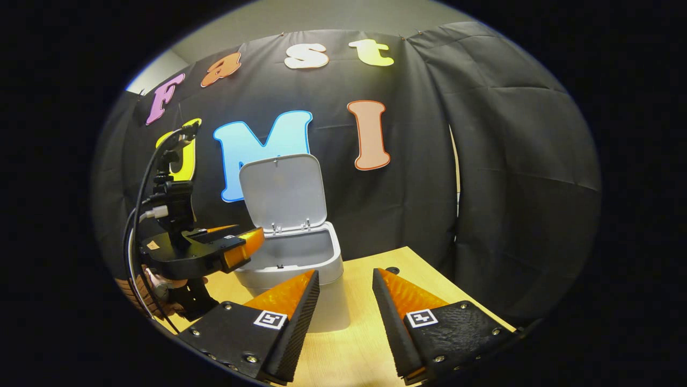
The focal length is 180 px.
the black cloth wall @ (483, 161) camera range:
47.6 cm.
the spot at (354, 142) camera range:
57.7 cm.
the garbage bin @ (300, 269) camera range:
22.9 cm.
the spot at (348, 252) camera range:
69.1 cm.
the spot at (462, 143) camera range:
52.8 cm.
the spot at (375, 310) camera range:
37.8 cm.
